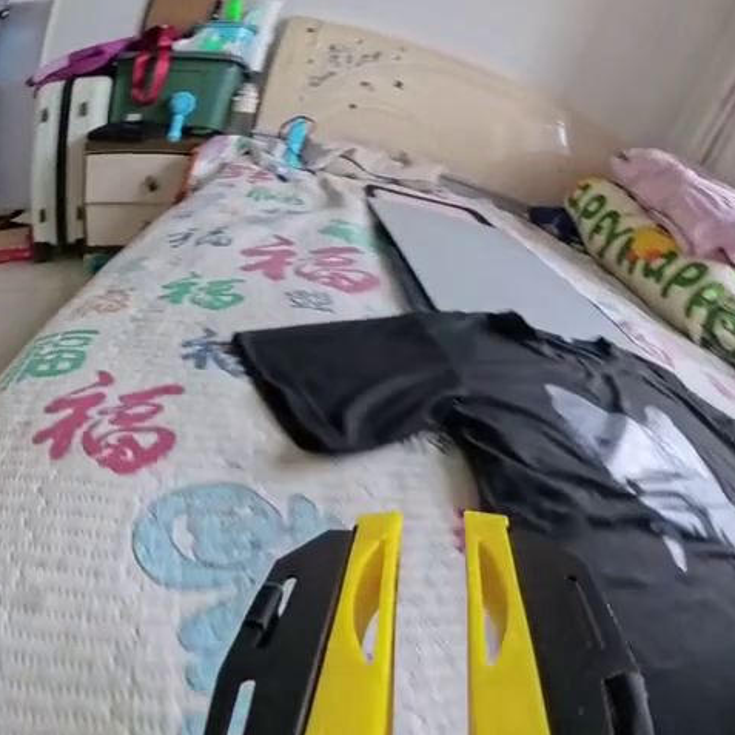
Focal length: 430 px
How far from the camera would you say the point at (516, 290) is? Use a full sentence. The camera is separated from the point at (516, 290) by 92.4 cm.
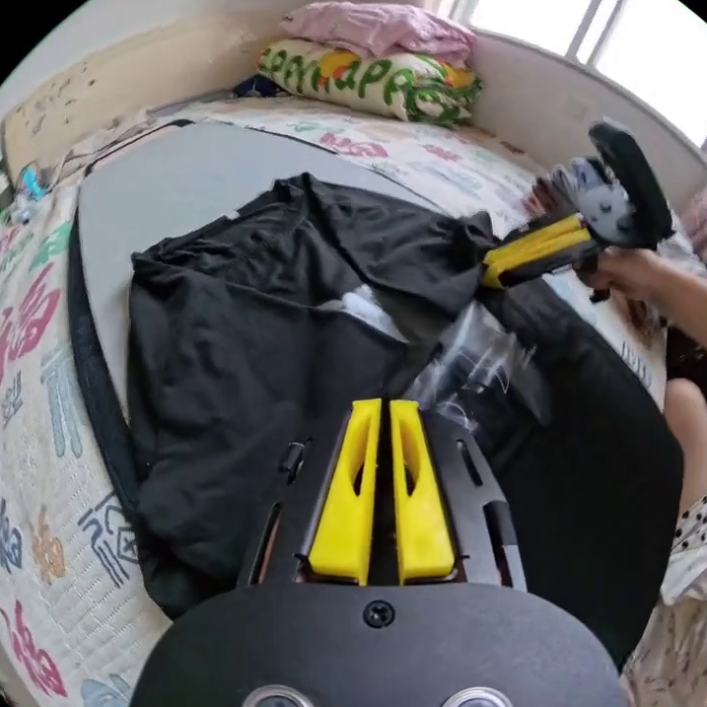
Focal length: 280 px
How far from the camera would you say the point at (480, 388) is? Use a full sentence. The camera is separated from the point at (480, 388) by 28.5 cm.
